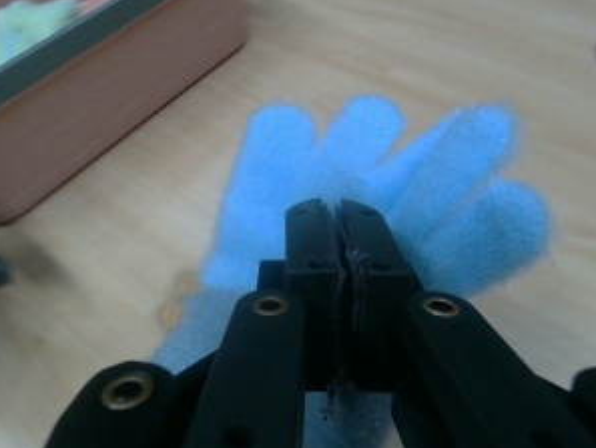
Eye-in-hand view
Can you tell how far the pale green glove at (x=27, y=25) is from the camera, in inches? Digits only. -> 11.6
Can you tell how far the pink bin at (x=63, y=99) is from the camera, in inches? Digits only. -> 9.6
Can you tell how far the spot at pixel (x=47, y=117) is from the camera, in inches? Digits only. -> 9.5
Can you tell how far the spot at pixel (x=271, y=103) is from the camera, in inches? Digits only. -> 12.2
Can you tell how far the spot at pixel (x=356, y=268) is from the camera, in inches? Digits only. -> 3.2
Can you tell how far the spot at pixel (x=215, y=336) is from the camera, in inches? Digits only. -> 8.5
